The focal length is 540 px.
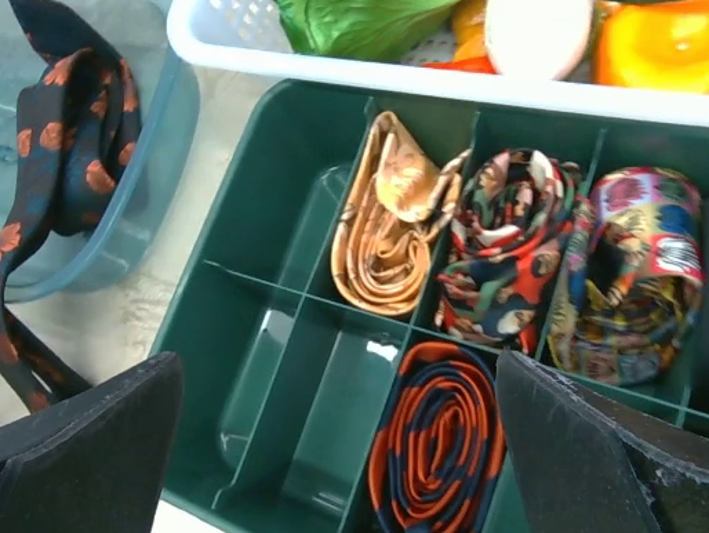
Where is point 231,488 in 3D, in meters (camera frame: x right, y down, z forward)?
(-0.060, 0.108, 0.256)

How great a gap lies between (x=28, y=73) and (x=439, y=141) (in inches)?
17.01

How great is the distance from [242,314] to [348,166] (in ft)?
0.40

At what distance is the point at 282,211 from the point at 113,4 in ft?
0.73

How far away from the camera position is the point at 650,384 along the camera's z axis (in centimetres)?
27.3

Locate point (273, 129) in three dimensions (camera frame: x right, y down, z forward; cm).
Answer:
(-4.8, -8.0, 32.2)

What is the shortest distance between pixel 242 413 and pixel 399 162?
0.599 ft

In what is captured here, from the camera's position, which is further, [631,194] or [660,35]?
[660,35]

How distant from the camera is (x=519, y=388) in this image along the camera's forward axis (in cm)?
13.2

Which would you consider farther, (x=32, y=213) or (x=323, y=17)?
(x=32, y=213)

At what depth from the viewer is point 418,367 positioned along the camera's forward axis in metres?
0.27

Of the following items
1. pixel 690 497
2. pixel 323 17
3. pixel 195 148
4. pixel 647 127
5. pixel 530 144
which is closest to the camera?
pixel 690 497

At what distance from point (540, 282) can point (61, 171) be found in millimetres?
339

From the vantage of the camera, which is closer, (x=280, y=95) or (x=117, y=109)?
(x=280, y=95)

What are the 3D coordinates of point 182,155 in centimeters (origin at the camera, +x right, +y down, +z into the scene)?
(-12.6, -8.1, 39.9)

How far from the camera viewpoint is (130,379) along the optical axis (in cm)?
11.6

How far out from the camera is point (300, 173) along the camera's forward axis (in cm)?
35.8

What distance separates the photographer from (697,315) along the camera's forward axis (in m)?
0.22

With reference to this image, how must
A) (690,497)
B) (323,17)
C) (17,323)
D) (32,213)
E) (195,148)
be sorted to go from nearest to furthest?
(690,497) → (323,17) → (17,323) → (32,213) → (195,148)

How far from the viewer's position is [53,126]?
1.310 ft

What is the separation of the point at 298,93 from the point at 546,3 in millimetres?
137

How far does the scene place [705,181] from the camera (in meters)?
0.25

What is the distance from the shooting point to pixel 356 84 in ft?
0.91
